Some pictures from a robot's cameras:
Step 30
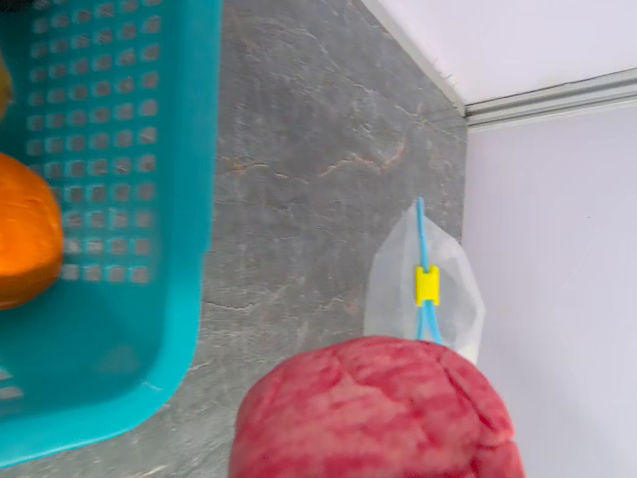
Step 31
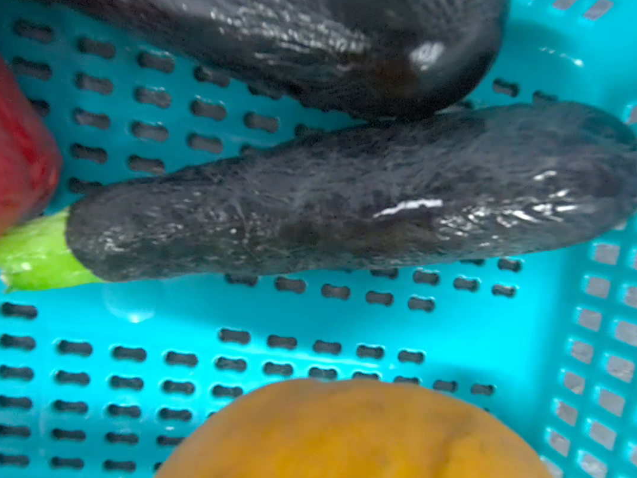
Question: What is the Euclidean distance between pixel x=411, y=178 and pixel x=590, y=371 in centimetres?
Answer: 8.7

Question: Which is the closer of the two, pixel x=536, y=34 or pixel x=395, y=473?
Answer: pixel x=395, y=473

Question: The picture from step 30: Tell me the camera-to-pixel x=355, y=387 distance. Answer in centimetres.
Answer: 7.2

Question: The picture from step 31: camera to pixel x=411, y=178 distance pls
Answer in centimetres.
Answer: 9.9

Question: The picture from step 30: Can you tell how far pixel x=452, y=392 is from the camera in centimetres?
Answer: 7.1

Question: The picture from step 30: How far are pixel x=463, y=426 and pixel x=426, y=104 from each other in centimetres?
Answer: 55.0

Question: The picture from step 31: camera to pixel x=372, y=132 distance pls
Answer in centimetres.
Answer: 10.7

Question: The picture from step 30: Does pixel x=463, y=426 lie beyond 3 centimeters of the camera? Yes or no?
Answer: Yes.

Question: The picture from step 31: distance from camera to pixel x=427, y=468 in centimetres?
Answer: 5.6

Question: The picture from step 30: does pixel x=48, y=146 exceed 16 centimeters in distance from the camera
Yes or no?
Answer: Yes.

